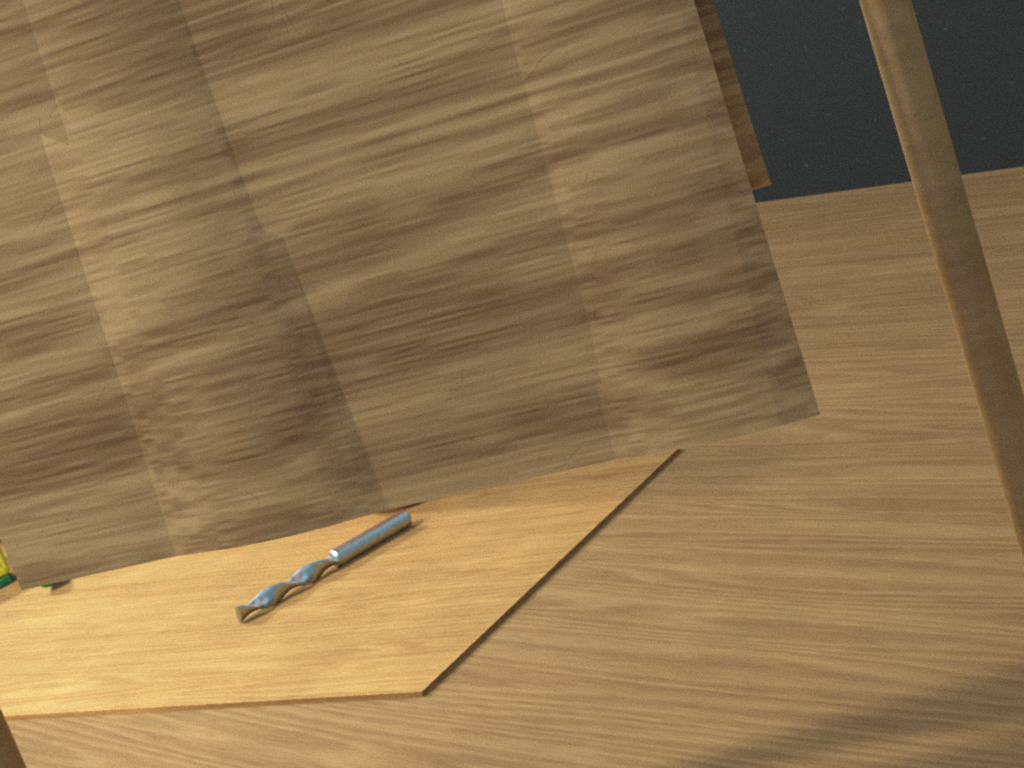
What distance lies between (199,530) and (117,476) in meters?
0.033

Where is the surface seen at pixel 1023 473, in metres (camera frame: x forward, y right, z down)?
(0.547, 0.143, 0.025)

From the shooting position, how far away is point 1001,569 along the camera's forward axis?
759mm

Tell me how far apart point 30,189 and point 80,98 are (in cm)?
3.6

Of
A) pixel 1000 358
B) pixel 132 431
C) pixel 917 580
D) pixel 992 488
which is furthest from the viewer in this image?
pixel 992 488

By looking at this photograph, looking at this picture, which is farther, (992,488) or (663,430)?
(992,488)

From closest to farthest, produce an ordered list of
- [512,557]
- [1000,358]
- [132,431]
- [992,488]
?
1. [1000,358]
2. [132,431]
3. [992,488]
4. [512,557]

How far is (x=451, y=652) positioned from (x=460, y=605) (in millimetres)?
55

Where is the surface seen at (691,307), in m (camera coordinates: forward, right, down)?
(0.549, 0.051, -0.022)

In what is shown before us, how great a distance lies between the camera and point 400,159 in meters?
0.565

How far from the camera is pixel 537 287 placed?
1.851ft

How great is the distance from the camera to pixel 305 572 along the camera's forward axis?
102.1 cm

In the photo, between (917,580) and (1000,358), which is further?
(917,580)

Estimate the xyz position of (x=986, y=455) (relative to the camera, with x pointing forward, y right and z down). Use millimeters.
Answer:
(880, 214, 32)

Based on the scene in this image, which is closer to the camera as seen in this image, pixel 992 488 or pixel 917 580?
pixel 917 580

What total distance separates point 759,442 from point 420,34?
0.497m

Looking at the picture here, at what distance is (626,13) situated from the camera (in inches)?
20.87

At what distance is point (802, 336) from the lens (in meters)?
1.167

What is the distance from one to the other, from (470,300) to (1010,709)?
0.237 meters

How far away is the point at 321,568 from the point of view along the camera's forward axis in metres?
1.026

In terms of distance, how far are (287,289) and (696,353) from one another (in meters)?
0.127

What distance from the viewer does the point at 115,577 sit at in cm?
116.2

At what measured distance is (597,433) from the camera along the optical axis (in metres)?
0.573
